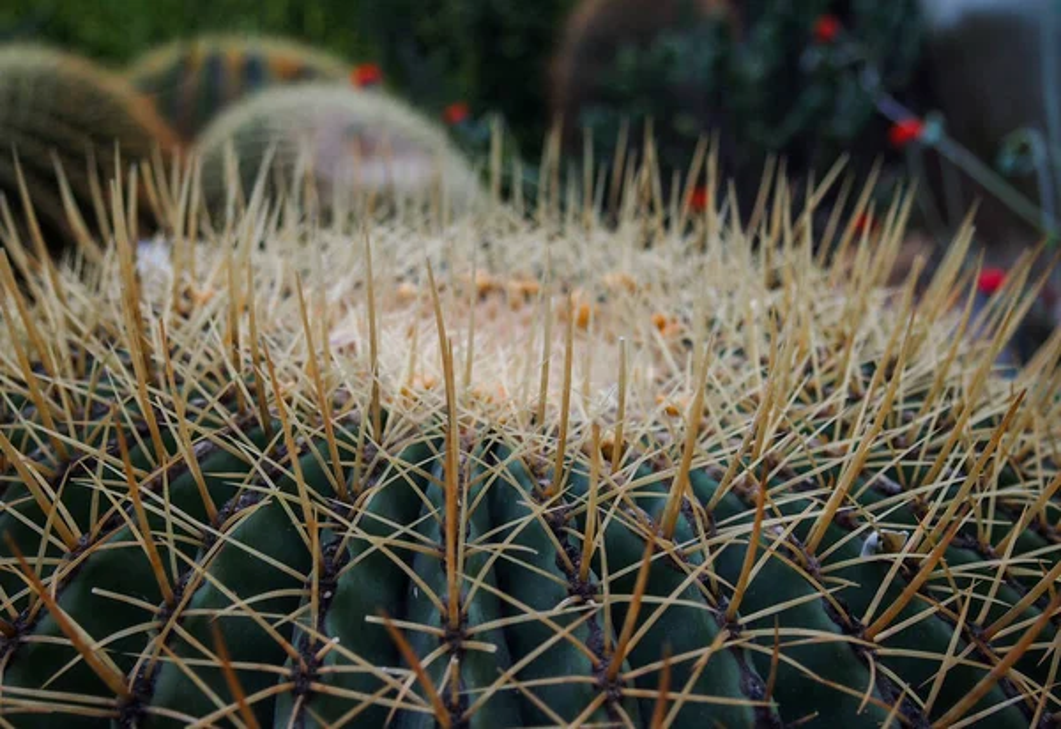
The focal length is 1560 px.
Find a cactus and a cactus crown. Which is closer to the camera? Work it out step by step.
Cactus: at (333, 144), depth: about 206.1 cm
Cactus crown: at (225, 75), depth: about 255.7 cm
Compare the depths: 206.1 < 255.7
Closer: cactus
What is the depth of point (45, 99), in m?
1.905
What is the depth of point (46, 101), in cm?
190.5
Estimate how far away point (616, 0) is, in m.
2.709
